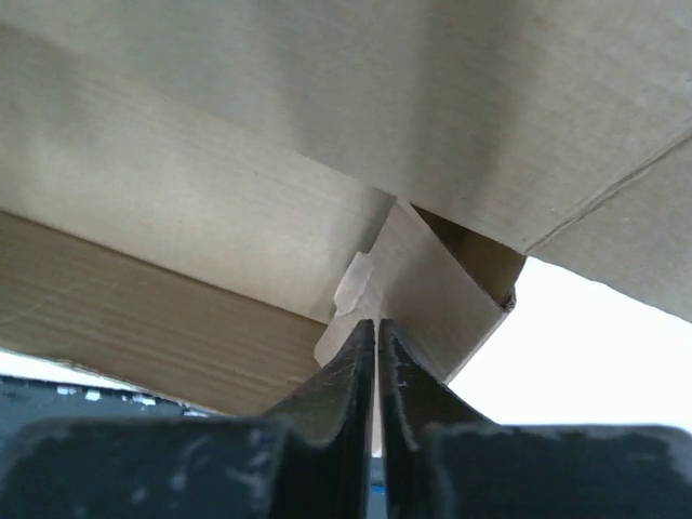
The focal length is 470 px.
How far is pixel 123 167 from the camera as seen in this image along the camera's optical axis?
0.175m

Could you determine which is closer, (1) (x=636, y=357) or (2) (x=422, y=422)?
(2) (x=422, y=422)

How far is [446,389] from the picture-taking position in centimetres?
8.8

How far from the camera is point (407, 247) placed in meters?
0.143

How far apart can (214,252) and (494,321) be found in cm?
12.1

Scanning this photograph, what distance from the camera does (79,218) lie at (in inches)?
7.69

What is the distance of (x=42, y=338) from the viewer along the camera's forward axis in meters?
0.175

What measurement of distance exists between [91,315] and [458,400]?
155mm

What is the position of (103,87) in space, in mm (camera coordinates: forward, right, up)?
(156, -77, 55)

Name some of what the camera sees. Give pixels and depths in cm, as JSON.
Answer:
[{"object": "box", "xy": [147, 195], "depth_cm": 18.1}]

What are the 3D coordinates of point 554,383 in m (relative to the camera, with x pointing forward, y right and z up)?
(0.206, 0.096, -0.057)

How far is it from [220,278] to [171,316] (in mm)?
24

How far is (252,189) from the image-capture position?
171mm

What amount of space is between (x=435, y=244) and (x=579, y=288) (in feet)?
0.249

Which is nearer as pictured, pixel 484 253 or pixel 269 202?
pixel 484 253

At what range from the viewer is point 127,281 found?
0.640ft

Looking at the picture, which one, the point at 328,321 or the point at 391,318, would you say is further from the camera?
the point at 328,321

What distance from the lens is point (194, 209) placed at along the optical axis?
0.181 m
